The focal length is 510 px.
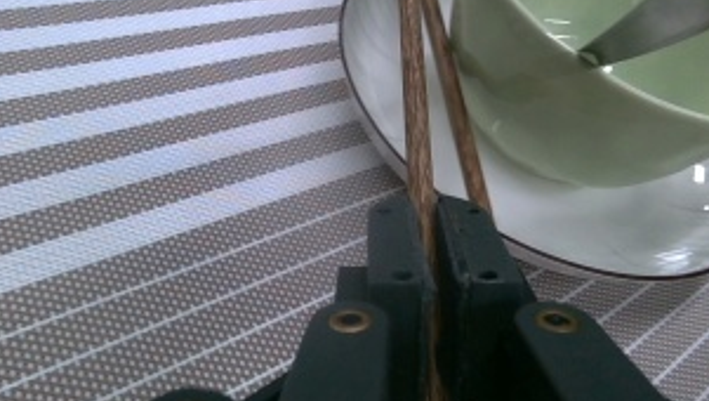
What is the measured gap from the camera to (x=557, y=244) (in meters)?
0.178

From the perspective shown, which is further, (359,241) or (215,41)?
(215,41)

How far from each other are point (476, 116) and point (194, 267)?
4.31 inches

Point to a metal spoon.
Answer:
(674, 1)

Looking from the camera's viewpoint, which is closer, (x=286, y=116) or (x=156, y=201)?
(x=156, y=201)

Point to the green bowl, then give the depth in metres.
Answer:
[630, 90], 0.131 metres

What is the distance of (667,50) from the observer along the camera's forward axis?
0.210m

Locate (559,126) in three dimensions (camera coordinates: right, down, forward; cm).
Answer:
(6.2, -2.3, 15.3)

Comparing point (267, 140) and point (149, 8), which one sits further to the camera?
point (149, 8)

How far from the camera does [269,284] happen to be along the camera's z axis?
15.7 cm

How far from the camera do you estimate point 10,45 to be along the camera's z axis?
7.25 inches

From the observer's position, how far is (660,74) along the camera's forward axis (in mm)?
211

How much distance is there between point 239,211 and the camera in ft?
0.551

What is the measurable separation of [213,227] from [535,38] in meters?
0.111

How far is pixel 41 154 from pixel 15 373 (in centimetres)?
6.9

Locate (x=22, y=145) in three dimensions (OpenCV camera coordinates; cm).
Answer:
(-10.4, -1.7, 16.3)

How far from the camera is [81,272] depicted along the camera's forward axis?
5.72 inches

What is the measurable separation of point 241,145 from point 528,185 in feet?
0.357

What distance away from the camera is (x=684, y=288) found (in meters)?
0.196
